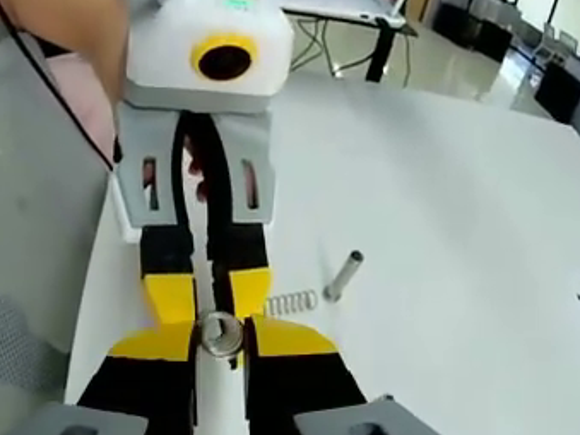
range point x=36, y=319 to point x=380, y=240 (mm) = 322
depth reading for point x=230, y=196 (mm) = 172
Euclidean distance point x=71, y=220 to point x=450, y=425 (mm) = 372
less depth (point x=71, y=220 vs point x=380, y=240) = point x=71, y=220
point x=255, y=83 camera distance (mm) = 152
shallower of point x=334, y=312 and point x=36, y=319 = point x=36, y=319
